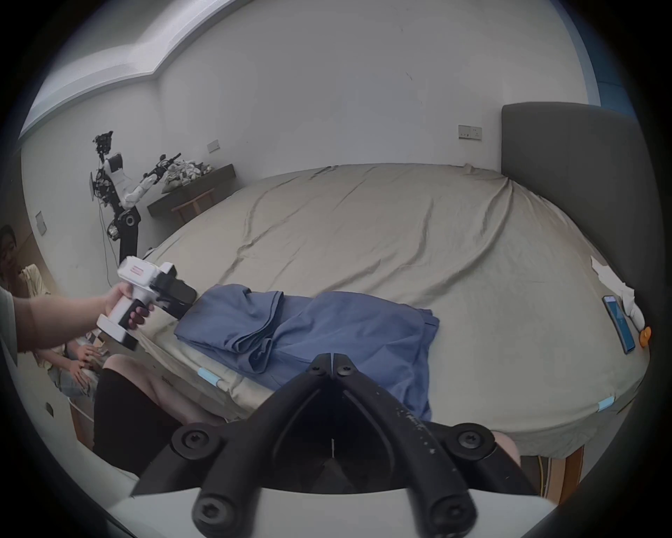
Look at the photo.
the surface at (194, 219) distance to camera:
105 centimetres
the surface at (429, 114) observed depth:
95 centimetres
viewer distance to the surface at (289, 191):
100 centimetres
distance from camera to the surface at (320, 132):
124 centimetres
